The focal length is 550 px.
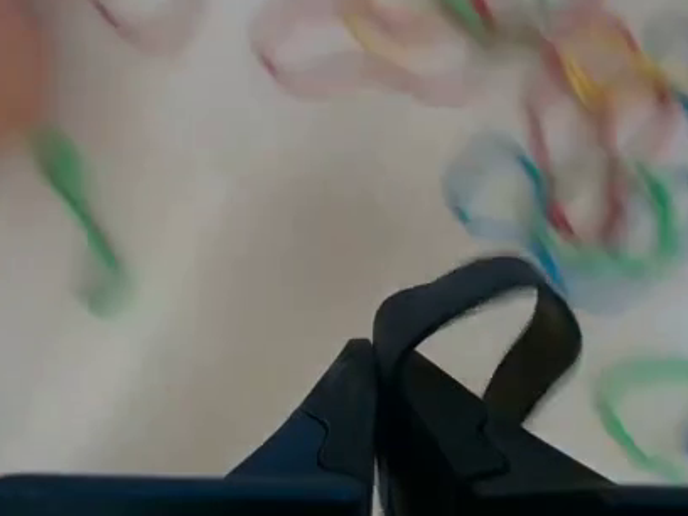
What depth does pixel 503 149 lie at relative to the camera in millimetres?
243

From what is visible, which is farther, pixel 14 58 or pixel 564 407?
pixel 564 407

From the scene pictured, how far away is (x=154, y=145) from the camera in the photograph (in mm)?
231

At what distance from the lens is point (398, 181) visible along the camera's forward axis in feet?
0.793

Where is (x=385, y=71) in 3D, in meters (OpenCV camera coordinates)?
(0.017, -0.079, 0.236)

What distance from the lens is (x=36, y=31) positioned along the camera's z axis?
221 millimetres

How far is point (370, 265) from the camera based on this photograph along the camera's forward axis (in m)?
0.245

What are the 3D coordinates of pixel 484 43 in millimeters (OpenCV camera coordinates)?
(59, -91, 237)

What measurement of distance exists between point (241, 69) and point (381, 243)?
0.314 feet

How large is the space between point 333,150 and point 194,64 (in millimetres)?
69

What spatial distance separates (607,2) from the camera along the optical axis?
0.785 feet

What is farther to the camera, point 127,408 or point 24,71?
point 127,408

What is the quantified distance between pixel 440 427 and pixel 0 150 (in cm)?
23.5

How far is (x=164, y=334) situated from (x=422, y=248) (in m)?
0.122

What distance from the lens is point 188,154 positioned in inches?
9.17

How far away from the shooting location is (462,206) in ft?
0.804

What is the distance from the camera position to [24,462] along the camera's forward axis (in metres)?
0.243

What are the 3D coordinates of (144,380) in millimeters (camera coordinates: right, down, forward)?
(-92, 56, 243)

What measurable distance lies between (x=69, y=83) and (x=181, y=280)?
0.316 ft

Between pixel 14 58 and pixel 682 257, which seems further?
pixel 682 257

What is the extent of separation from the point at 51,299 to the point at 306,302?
114 mm
